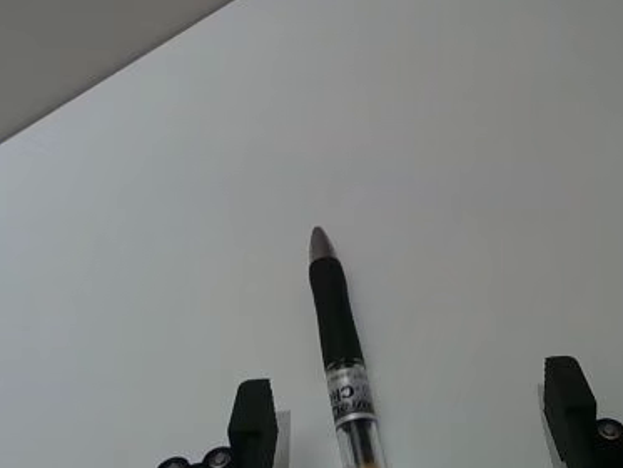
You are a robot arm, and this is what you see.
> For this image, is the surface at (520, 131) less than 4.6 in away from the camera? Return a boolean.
False
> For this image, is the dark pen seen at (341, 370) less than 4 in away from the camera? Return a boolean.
False
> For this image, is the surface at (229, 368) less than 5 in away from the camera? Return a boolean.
False
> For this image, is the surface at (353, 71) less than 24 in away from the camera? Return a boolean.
True
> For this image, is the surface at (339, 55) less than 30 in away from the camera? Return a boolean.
True
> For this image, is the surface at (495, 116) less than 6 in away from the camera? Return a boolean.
False
